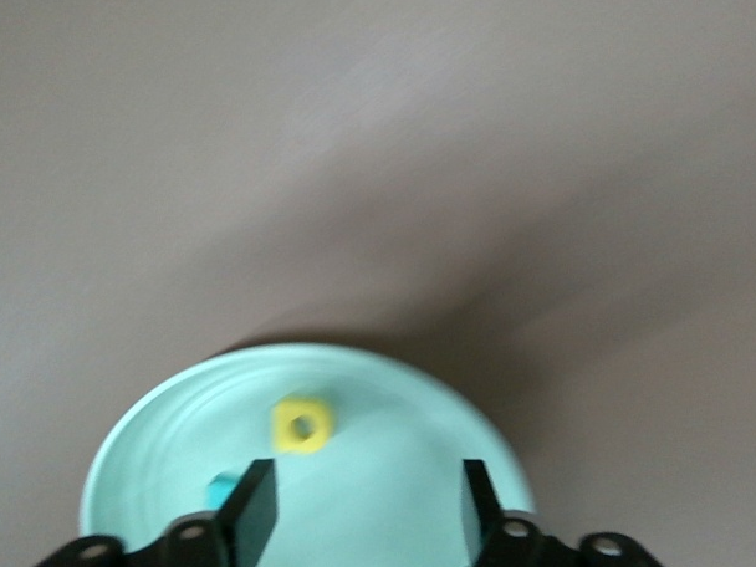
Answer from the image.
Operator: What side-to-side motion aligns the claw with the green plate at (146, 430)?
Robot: For the green plate at (146, 430): 9.8 centimeters left.
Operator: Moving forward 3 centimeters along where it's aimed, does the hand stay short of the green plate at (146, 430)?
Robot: Yes
